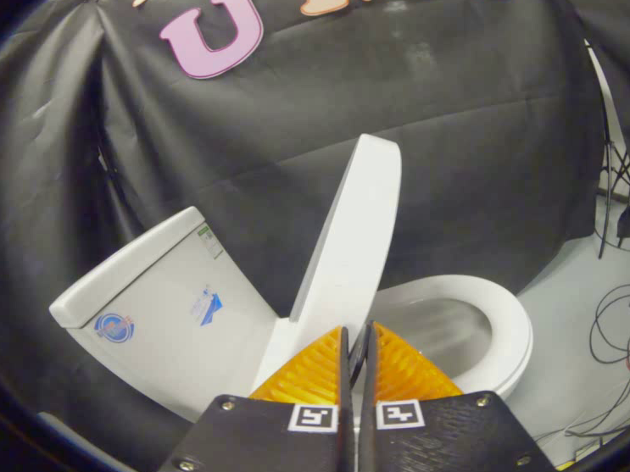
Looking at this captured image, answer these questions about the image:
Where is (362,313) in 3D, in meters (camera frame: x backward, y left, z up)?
(-0.139, -0.024, -0.047)

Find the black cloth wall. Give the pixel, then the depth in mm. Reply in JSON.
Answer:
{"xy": [348, 102], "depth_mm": 578}

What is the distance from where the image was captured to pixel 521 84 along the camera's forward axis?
1.459 feet

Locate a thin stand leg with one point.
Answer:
(607, 188)

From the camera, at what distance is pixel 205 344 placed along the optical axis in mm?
365

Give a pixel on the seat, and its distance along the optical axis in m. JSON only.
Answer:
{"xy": [497, 324], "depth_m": 0.308}

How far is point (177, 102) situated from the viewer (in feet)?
2.13

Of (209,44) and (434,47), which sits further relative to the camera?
(209,44)

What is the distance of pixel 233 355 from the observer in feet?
1.31

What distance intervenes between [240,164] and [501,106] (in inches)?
27.39

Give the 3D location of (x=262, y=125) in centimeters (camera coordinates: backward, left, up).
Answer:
(-64.5, 14.1, 31.5)

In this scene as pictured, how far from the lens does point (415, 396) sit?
7.8 centimetres

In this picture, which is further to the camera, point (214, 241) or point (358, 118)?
point (358, 118)

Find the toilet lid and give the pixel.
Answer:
(352, 234)

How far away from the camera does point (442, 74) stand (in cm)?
49.3

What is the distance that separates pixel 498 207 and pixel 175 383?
0.81 metres

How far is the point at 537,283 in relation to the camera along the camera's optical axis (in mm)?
701

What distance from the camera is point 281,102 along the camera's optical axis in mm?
609

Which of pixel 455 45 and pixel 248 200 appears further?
pixel 248 200

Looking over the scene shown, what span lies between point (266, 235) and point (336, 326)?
66.9 cm

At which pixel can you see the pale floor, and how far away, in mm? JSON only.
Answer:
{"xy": [561, 307], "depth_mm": 555}

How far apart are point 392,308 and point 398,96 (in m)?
0.53
